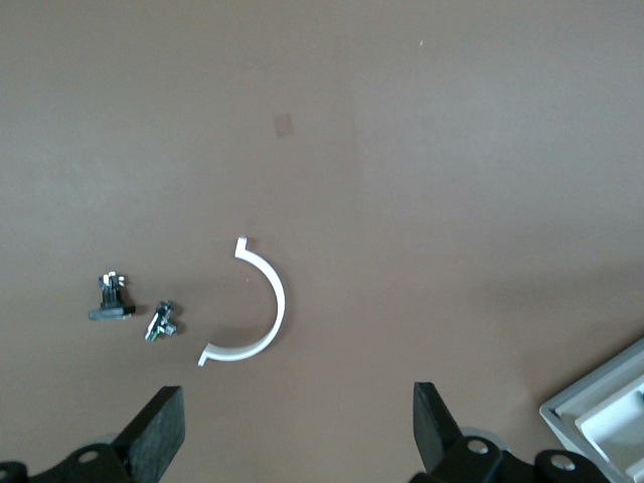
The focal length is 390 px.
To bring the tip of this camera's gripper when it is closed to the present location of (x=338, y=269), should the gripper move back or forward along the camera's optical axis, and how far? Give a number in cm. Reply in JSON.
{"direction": "forward", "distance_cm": 39.5}

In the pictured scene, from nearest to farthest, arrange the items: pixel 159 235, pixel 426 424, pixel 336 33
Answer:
1. pixel 426 424
2. pixel 336 33
3. pixel 159 235

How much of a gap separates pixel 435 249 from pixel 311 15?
1.180 ft

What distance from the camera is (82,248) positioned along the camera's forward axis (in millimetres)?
557

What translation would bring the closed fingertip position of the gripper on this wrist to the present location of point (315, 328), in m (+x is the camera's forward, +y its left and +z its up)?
(0.406, 0.004, -0.058)

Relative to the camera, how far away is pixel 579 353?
57.3 cm

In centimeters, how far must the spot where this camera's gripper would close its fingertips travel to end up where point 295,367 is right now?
43.2

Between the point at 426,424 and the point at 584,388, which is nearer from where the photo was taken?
the point at 426,424

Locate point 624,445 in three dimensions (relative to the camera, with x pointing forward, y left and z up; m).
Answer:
(0.486, -0.375, -0.250)

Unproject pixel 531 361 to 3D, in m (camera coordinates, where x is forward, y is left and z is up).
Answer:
(0.575, -0.307, -0.172)

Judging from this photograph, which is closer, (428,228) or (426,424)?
(426,424)

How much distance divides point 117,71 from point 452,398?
66.8cm

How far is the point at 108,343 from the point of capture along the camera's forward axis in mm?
574

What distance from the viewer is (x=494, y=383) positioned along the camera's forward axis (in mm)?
580

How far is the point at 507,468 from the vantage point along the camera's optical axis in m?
0.100

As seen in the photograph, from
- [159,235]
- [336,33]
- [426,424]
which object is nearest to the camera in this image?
[426,424]

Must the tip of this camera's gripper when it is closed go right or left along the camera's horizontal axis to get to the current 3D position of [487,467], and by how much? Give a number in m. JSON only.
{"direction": "right", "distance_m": 0.050}

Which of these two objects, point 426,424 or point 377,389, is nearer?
point 426,424

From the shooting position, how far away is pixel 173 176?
1.785ft

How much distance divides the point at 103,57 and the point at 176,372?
45.5 centimetres

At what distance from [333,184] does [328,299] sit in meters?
0.164

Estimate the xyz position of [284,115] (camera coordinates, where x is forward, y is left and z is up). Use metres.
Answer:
(0.533, 0.056, 0.179)

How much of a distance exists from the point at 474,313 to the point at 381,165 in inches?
9.96

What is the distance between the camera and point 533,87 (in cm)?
52.7

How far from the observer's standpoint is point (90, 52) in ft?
1.718

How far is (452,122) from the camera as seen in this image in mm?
534

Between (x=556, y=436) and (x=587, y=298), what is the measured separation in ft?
0.711
